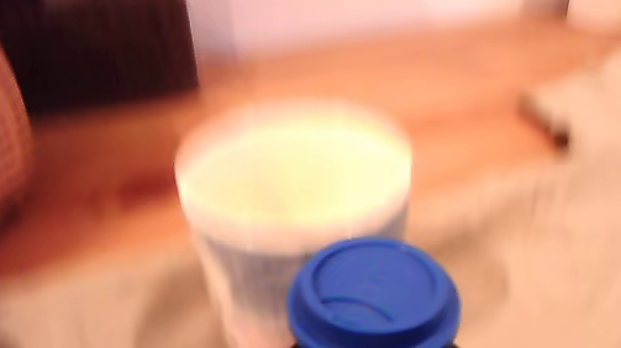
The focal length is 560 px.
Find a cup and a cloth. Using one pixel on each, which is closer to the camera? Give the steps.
Cup: at (285, 178), depth ≈ 23.2 cm
Cloth: at (593, 262), depth ≈ 27.3 cm
Compare the depths: 23.2 < 27.3
Closer: cup
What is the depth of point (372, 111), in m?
0.425
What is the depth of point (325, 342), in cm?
10.5
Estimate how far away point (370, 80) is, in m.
0.473
